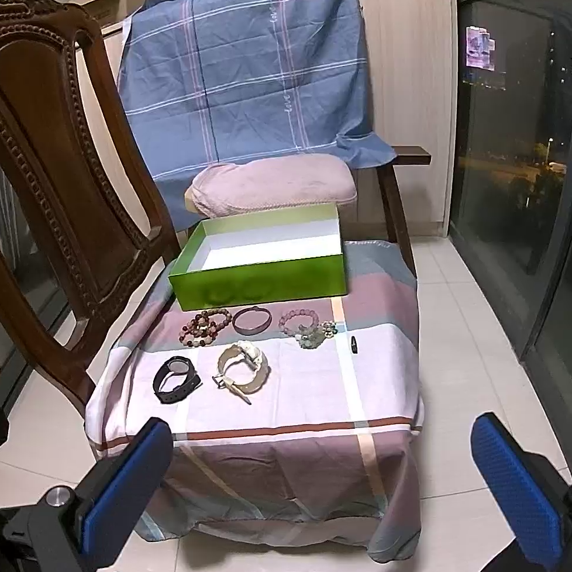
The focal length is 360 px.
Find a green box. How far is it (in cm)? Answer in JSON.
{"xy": [206, 272], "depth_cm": 51.8}
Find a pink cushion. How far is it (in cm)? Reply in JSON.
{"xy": [314, 178], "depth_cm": 78.2}
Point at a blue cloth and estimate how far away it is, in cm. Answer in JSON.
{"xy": [255, 66], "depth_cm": 103.9}
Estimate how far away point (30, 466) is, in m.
0.737
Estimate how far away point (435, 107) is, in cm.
117.3
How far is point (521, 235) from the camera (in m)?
0.948
